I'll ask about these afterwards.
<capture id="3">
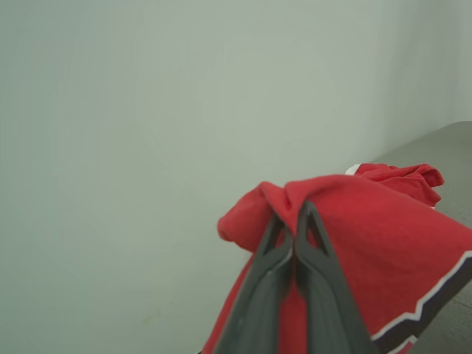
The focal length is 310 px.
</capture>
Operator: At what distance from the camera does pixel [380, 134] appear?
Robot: 36.0 inches, roughly.
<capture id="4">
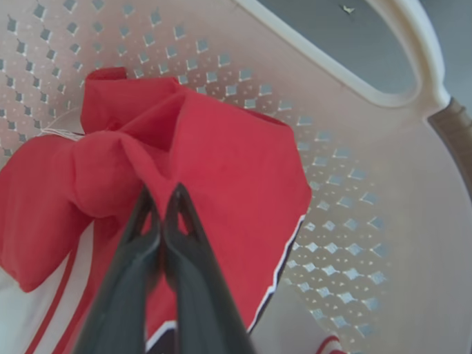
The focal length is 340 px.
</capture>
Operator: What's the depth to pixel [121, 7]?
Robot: It's about 5.9 inches away.
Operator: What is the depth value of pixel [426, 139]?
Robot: About 5.9 inches from the camera.
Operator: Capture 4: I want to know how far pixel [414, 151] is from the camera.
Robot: 6.1 inches from the camera.
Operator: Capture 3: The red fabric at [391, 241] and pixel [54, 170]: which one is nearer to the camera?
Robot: the red fabric at [391, 241]
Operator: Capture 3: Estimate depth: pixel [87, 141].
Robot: It's 18.0 inches away.
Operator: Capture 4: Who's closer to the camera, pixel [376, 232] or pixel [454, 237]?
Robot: Pixel [454, 237].
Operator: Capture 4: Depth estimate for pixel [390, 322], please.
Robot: Looks like 6.6 inches.
